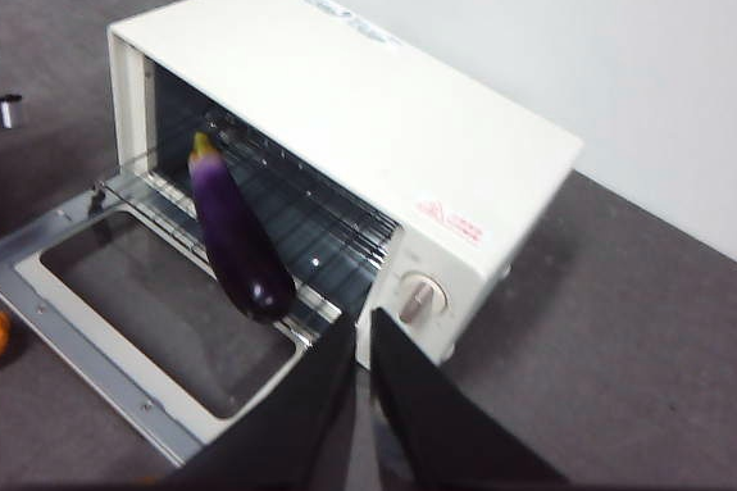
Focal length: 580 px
If the eggplant must end up exactly halfway across the photo, which way does it travel, left or right? right
Does the eggplant appear somewhere other than right of the photo's centre? yes
